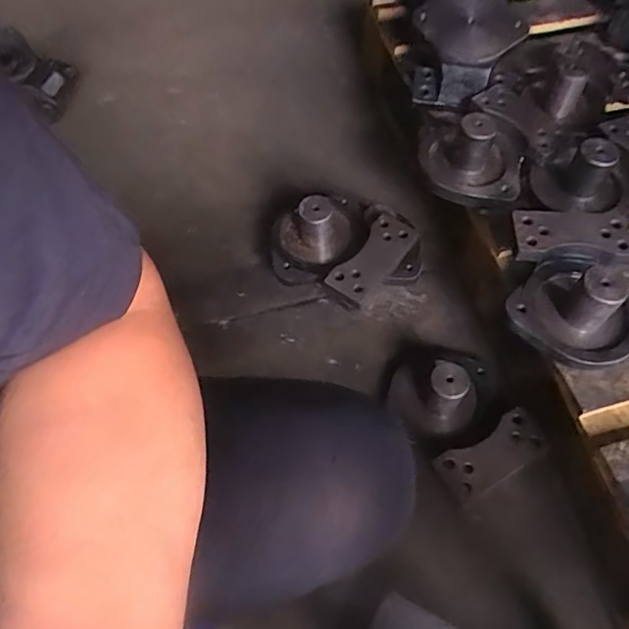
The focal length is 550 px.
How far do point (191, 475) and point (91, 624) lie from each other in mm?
62

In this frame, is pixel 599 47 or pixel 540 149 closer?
pixel 540 149

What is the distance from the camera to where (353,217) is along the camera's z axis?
0.822 m

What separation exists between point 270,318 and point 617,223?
0.483 metres

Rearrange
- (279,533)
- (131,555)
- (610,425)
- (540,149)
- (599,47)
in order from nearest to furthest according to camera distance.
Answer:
(131,555) < (279,533) < (610,425) < (540,149) < (599,47)

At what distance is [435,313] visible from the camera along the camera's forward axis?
843 millimetres

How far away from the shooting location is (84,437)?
211 mm

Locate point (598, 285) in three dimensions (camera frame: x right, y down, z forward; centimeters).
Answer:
(29.7, -3.0, 57.9)

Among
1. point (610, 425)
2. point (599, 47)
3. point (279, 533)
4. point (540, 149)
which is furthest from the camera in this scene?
point (599, 47)

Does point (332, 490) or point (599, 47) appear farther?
point (599, 47)

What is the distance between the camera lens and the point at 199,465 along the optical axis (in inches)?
9.17

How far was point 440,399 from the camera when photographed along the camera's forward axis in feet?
2.253

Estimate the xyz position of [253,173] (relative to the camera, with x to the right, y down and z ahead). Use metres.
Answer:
(-0.108, -0.247, 0.973)

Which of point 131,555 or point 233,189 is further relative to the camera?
point 233,189

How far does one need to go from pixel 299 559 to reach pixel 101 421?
0.106 metres

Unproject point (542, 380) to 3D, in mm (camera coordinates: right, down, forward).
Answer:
(300, 87, 727)

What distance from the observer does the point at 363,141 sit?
43.59 inches

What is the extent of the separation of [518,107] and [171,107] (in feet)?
2.237

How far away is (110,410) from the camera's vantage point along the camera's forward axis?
21.8 centimetres

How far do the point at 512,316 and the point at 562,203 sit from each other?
222 millimetres

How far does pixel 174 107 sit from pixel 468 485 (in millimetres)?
899

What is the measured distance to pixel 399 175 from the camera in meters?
0.904

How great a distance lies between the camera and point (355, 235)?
2.697ft
